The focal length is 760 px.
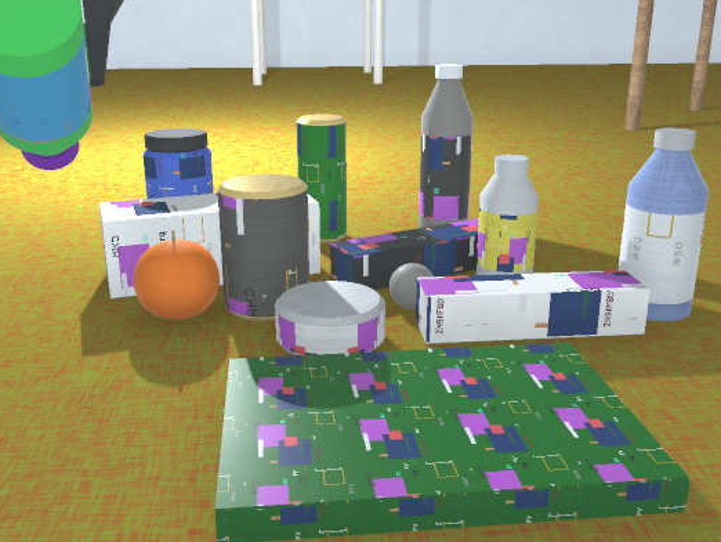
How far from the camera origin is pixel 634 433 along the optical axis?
17.17 inches

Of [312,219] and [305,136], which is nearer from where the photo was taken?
[312,219]

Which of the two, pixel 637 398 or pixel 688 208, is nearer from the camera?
pixel 637 398

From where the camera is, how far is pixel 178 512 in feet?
1.311

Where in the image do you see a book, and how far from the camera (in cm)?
[431,444], 42.4 cm

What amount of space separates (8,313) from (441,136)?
18.54 inches

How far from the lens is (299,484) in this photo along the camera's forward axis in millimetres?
389

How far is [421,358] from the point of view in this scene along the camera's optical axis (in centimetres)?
52.4

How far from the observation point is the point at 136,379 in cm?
53.8

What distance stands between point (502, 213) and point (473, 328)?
141 mm

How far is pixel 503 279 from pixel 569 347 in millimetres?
95

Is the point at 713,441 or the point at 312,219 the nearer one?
the point at 713,441

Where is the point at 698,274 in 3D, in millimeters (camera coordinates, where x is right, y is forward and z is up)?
(326, 745, -3)

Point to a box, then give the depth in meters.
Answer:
(401, 248), 0.703 meters

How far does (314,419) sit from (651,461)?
0.186 meters

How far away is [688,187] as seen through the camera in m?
0.604

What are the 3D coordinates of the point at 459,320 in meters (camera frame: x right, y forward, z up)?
(0.076, 0.590, -0.038)

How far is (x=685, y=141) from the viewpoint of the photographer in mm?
604

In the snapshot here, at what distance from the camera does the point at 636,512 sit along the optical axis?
0.399 metres

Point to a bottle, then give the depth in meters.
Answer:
[28, 54], 0.295 meters
